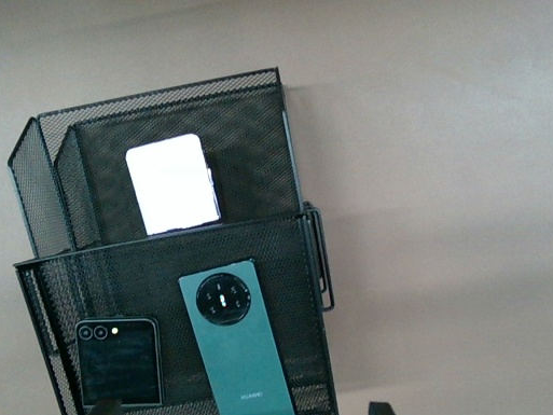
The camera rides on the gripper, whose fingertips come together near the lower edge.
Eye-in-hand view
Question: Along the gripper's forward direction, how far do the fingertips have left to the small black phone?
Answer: The small black phone: 21cm.

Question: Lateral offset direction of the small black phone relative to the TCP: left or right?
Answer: Left, that's it.

